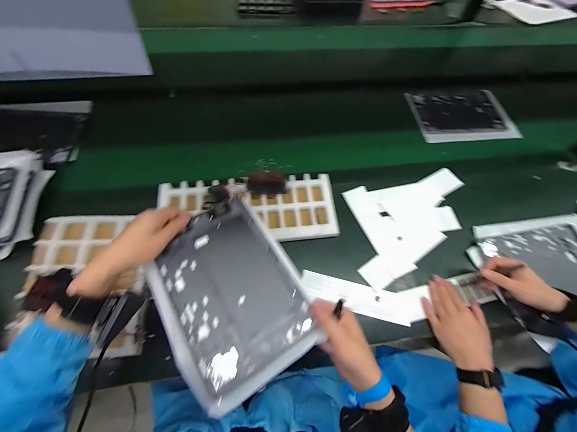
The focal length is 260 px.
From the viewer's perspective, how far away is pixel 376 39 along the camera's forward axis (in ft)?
3.27

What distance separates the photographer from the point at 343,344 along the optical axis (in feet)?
1.17

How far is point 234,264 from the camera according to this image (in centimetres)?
40.7

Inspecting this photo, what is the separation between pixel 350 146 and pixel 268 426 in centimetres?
66.6

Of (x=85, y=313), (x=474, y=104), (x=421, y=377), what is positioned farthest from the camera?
(x=474, y=104)

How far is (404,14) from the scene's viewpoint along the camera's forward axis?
1.01m

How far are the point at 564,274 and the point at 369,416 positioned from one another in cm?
55.7

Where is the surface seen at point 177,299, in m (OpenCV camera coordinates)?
(-0.160, 0.120, 0.370)

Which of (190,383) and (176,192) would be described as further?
(176,192)

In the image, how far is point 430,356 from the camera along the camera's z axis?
23.56 inches

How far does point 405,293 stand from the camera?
52.2cm

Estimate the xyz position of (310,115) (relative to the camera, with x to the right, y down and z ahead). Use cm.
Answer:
(6.6, -30.5, 77.7)

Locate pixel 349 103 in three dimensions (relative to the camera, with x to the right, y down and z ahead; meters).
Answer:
(0.172, -0.315, 0.719)

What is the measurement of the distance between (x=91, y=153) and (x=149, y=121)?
18.1 cm

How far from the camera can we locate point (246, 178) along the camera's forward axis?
0.58m

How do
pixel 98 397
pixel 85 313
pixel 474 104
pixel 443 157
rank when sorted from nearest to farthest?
pixel 85 313, pixel 443 157, pixel 474 104, pixel 98 397

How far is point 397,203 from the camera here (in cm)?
61.0

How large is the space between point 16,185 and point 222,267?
47.5cm

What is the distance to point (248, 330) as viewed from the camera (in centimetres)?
35.5

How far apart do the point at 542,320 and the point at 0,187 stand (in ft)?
3.46

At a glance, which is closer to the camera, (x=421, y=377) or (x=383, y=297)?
(x=383, y=297)

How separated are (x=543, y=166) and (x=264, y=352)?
2.841ft
